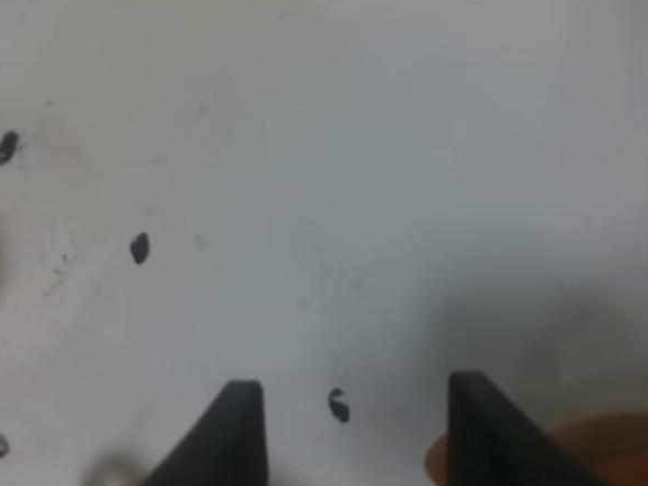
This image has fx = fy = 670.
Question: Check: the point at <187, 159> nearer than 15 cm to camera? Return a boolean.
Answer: false

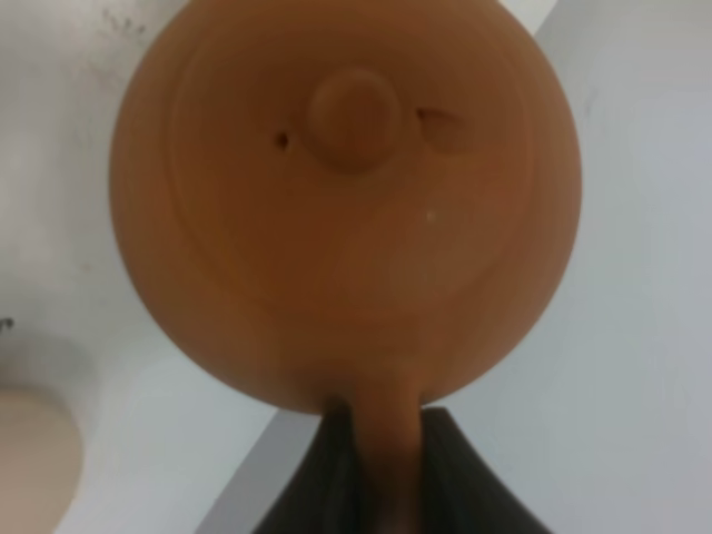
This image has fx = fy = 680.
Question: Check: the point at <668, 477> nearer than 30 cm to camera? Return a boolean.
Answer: false

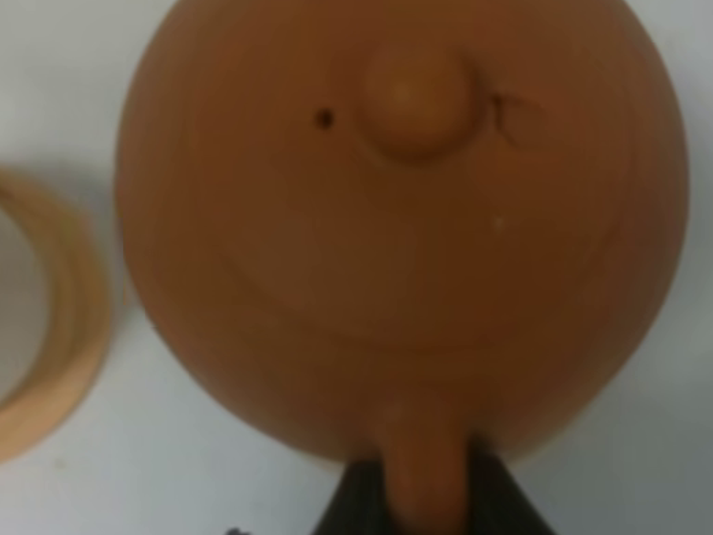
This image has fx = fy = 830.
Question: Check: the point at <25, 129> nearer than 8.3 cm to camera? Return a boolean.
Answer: false

